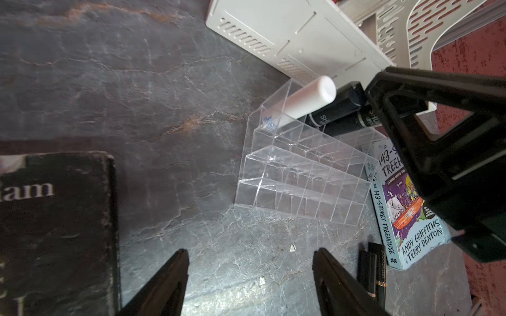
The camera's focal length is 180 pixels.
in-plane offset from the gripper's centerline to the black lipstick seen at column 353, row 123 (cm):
8.6 right, 4.4 up
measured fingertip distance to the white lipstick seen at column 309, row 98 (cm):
10.2
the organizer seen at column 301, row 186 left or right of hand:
right
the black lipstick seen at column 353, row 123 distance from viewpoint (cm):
14.9
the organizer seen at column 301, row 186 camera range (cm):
22.2
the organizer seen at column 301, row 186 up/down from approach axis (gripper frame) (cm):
4.3 down
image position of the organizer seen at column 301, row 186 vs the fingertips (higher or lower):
higher
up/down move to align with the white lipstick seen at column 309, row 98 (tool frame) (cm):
6.6 up
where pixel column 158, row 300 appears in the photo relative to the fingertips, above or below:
below
